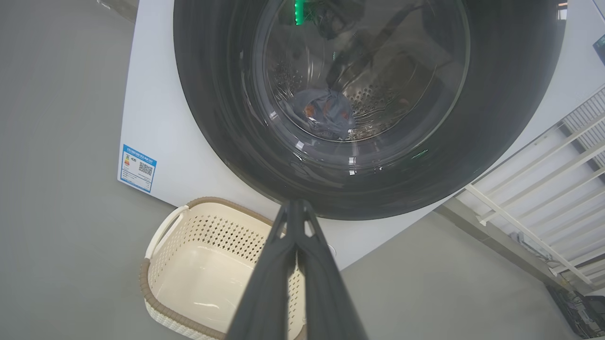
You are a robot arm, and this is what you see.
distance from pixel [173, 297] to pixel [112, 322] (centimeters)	9.2
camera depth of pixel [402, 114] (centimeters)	36.0
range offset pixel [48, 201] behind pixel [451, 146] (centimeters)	7.0
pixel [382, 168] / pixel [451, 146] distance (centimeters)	10.1
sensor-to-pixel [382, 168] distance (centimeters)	37.1
